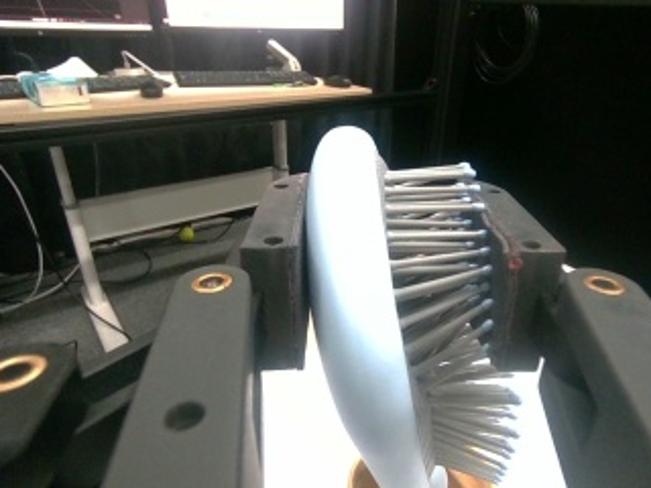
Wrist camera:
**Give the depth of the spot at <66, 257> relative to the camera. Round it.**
Roughly 176 centimetres.

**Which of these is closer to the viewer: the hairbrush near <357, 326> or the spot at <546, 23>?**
The hairbrush near <357, 326>.

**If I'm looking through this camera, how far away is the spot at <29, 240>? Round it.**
Roughly 145 centimetres.

